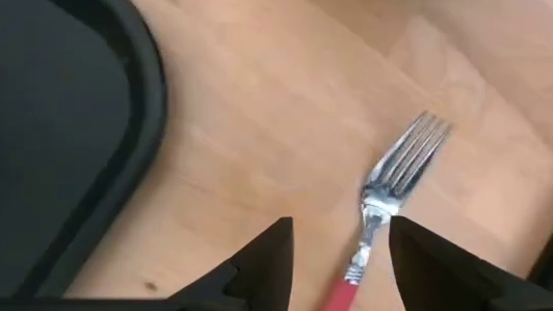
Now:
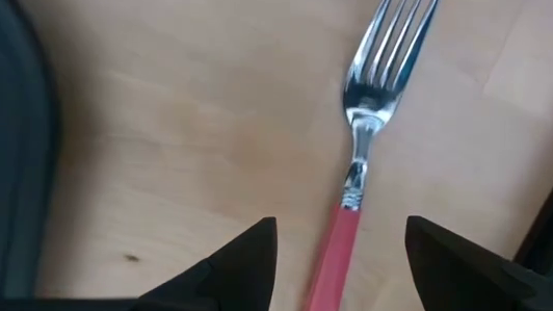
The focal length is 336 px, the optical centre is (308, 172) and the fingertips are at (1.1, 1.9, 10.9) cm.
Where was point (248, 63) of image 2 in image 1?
[298, 150]
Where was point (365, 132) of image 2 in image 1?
[374, 220]
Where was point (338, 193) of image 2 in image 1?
[343, 267]
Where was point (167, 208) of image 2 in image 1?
[198, 246]
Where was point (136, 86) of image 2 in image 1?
[210, 145]
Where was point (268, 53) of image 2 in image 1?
[314, 147]
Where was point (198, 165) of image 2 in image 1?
[236, 217]
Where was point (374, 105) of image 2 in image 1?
[384, 202]
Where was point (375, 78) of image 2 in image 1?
[388, 183]
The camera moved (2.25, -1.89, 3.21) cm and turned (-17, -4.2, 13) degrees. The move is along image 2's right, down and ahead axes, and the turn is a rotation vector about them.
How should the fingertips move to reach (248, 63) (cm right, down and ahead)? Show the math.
In image 1: (298, 150)
Lens distortion: small
Without the rotation = (298, 150) rotated by (17, 4.2, -13) degrees = (306, 46)
Parallax in x = 306 - 248 = 58 px
Pixels from centre = 306 - 308 = -2 px
Depth = (focal length * move right - pixels from centre * move ahead) / parallax = (336 * 2.25 - (-2) * 3.21) / 58 = (756 - (-6.42)) / 58 = 762.42 / 58 = 13.1 cm
Right of the camera = (x - centre x) * depth / focal length = (248 - 308) * 13.1 / 336 = -2.3 cm
Down from the camera = (y - centre y) * depth / focal length = (63 - 172) * 13.1 / 336 = -4.2 cm
Offset = (right, down, depth) - fingertips = (-2.3, -4.2, 13.1) - (1.1, 1.9, 10.9) = (-3.4, -6.1, 2.2) cm
Between the fingers? no
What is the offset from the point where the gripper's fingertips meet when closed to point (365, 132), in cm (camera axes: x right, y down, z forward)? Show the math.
In image 1: (374, 220)
Lens distortion: small
Without the rotation = (374, 220) rotated by (17, 4.2, -13) degrees = (399, 101)
Parallax in x = 399 - 365 = 34 px
Pixels from centre = 399 - 308 = 91 px
Depth = (focal length * move right - pixels from centre * move ahead) / parallax = (336 * 2.25 - 91 * 3.21) / 34 = (756 - 292.11) / 34 = 463.89 / 34 = 13.6 cm
Right of the camera = (x - centre x) * depth / focal length = (365 - 308) * 13.6 / 336 = 2.3 cm
Down from the camera = (y - centre y) * depth / focal length = (132 - 172) * 13.6 / 336 = -1.6 cm
Offset = (right, down, depth) - fingertips = (2.3, -1.6, 13.6) - (1.1, 1.9, 10.9) = (1.2, -3.5, 2.7) cm
Between the fingers? no
